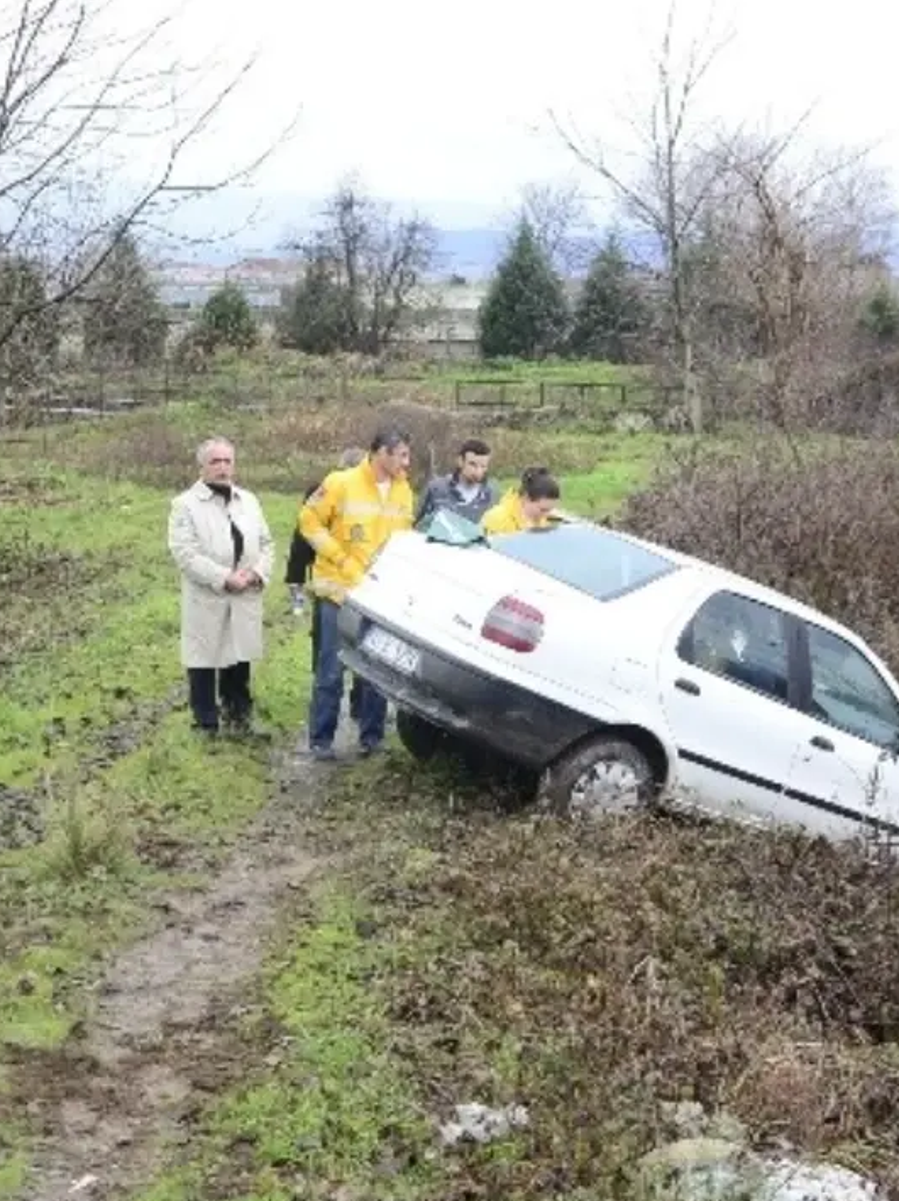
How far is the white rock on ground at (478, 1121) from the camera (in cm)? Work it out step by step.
Edges: (439, 1126), (528, 1120)
Actual size ≈ 28.3 cm
Size in pixels = sqrt((528 - 439)^2 + (1126 - 1120)^2) = 89 px
Focal length ≈ 1660 px
Distance from the camera = focal length * actual size / size in pixels = 1660 * 28.3 / 89 = 527.8 cm
